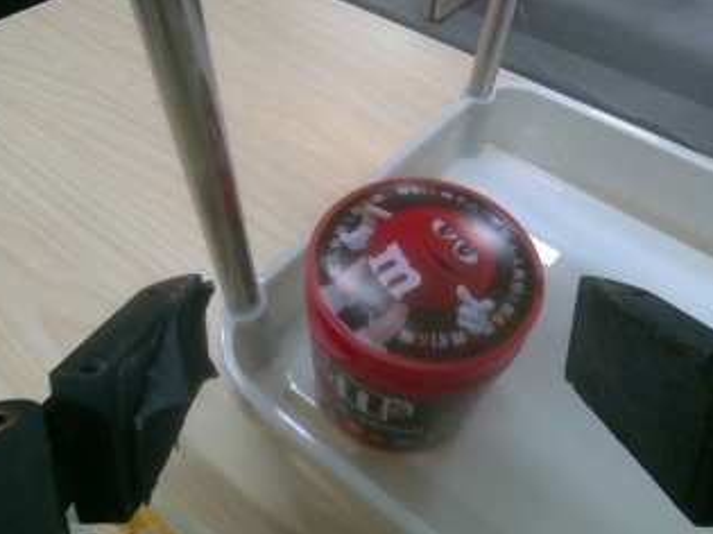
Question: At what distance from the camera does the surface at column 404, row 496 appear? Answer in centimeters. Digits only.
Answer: 20.6

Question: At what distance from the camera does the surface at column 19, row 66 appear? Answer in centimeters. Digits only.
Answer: 35.9

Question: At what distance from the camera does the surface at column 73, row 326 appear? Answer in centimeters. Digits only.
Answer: 24.2

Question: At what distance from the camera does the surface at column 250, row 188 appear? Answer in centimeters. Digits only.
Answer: 30.2

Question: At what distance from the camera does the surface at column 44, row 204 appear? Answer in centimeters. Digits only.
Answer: 28.5

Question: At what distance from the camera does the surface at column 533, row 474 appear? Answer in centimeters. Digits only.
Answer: 21.1

